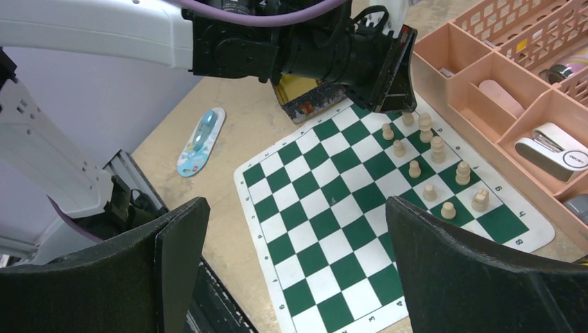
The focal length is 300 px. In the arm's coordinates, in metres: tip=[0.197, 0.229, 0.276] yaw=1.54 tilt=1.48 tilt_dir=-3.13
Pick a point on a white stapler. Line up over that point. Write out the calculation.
White stapler: at (552, 150)
Where the gripper would land: (391, 295)
Error right in the image ≈ 0.193 m
Error up in the image ≈ 0.118 m
Image right, in the arm's axes = (cos(yaw), sin(yaw)) = (cos(1.54), sin(1.54)) = (0.031, 1.000)
Image up, in the arm's axes = (-sin(yaw), cos(yaw)) = (-1.000, 0.031)
Move = error right * image right + error up * image up = 0.193 * (0.031, 1.000) + 0.118 * (-1.000, 0.031) = (-0.112, 0.197) m
Goal = tip + move = (0.197, 0.229) + (-0.112, 0.197) = (0.085, 0.426) m
Length of the move = sqrt((-0.112)^2 + 0.197^2) = 0.227 m
Lined up before moving (within 0.02 m)? 0.227 >= 0.02, so no
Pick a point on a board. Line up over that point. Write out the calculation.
Board: at (317, 184)
Where the gripper would land: (391, 295)
Error right in the image ≈ -0.085 m
Error up in the image ≈ 0.168 m
Image right, in the arm's axes = (cos(yaw), sin(yaw)) = (cos(1.54), sin(1.54)) = (0.031, 1.000)
Image up, in the arm's axes = (-sin(yaw), cos(yaw)) = (-1.000, 0.031)
Move = error right * image right + error up * image up = -0.085 * (0.031, 1.000) + 0.168 * (-1.000, 0.031) = (-0.171, -0.080) m
Goal = tip + move = (0.197, 0.229) + (-0.171, -0.080) = (0.026, 0.149) m
Length of the move = sqrt((-0.171)^2 + (-0.080)^2) = 0.189 m
Lined up before moving (within 0.02 m)? 0.189 >= 0.02, so no
